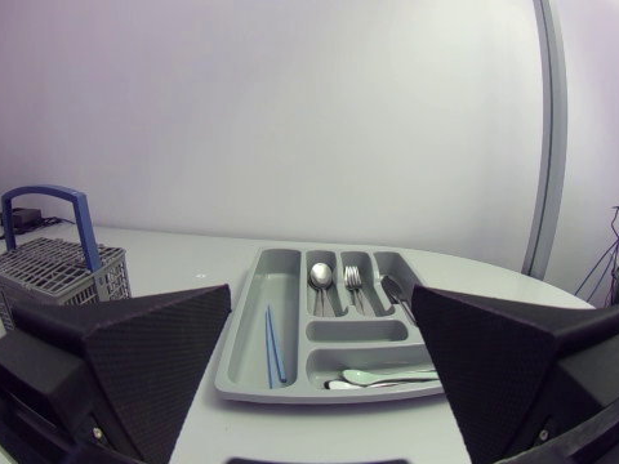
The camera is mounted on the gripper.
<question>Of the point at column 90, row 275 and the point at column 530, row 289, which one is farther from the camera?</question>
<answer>The point at column 530, row 289</answer>
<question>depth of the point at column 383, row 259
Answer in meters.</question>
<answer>Around 0.573 m</answer>
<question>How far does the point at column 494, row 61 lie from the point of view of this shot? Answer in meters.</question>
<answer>Around 0.642 m</answer>
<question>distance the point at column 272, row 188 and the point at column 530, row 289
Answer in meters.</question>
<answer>Around 0.693 m</answer>
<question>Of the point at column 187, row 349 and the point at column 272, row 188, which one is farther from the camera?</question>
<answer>The point at column 272, row 188</answer>
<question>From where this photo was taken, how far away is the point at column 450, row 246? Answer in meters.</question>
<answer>Around 0.816 m</answer>
